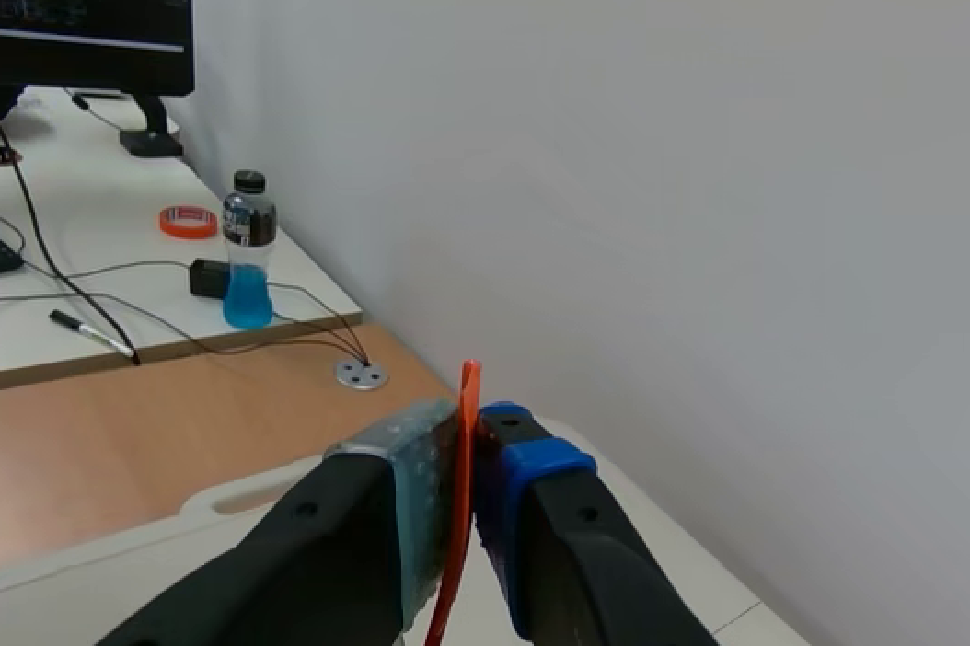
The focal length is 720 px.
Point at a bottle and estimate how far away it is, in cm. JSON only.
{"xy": [247, 214], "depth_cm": 94.0}
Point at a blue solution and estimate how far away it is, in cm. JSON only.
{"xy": [247, 308], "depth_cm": 103.7}
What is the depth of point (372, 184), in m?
1.060
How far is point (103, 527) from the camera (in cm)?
72.9
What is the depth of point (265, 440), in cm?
88.4
